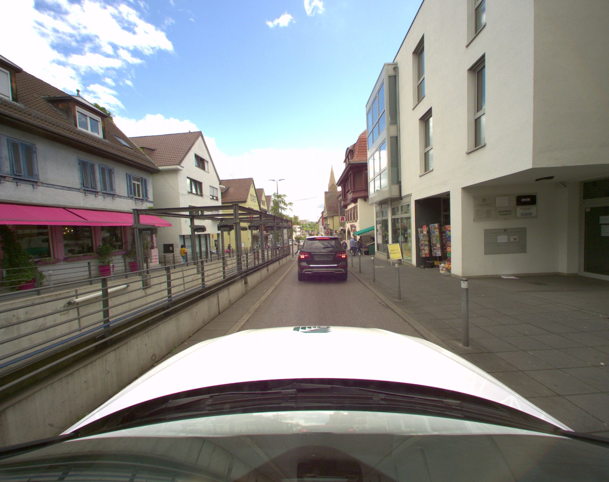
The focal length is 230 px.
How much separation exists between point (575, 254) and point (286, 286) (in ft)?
30.2

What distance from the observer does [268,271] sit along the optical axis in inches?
387

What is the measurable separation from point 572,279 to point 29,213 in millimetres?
19345

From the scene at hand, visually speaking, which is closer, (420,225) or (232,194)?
(420,225)

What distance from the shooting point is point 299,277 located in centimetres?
860

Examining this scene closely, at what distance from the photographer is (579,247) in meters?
8.63

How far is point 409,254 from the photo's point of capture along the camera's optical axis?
12228 mm

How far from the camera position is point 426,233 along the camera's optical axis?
10.1m

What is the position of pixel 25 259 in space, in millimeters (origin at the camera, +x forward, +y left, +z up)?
(9328, 11585, -783)

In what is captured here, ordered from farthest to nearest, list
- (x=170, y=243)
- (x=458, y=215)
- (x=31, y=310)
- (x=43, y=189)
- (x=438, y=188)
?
(x=170, y=243) → (x=43, y=189) → (x=438, y=188) → (x=458, y=215) → (x=31, y=310)

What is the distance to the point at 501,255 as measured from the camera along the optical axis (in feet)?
24.2

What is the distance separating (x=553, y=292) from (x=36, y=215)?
57.0 feet

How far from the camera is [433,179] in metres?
8.86

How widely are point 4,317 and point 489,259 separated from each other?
11407 mm

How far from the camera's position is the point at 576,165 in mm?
4961

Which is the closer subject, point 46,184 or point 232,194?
point 46,184

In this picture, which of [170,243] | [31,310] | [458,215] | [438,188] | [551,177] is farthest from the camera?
[170,243]

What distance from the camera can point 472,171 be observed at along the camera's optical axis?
22.1 ft

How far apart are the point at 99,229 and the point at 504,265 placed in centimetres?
1903

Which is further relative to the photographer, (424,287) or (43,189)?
(43,189)

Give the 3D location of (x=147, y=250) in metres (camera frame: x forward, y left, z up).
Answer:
(16.65, 11.75, -0.80)

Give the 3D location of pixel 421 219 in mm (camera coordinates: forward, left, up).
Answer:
(10556, -5239, 903)

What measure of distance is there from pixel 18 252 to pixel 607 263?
70.1 ft
